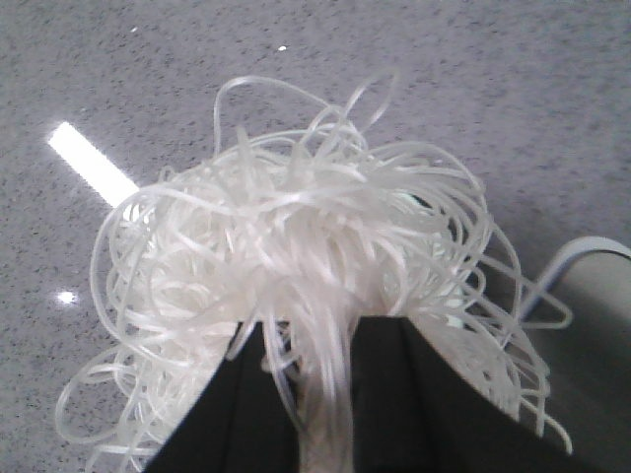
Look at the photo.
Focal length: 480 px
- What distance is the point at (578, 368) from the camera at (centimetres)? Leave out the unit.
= 23.2
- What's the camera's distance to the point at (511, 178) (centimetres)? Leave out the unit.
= 30.3
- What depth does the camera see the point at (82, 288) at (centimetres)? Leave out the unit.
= 38.8
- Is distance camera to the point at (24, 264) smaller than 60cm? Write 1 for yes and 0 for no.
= 1
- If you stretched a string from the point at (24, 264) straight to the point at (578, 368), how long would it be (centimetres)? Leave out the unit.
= 41.4
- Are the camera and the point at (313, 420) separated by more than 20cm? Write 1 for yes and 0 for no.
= 0
